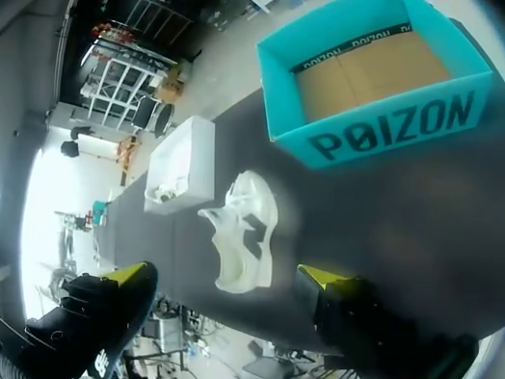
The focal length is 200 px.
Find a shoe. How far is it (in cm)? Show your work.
Location: (245, 223)
Edge pixels: (231, 186), (256, 286)
Apparent span = √((256 − 231)² + (286 − 186)²) = 103 px
Actual span ≈ 23.6 cm
Distance from the camera = focal length × actual span ÷ apparent span = 200 × 23.6 ÷ 103 = 45.8 cm
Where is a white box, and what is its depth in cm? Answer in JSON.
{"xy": [194, 150], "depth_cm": 62.8}
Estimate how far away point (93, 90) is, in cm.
311.6
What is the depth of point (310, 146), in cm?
30.7
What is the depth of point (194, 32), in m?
3.648
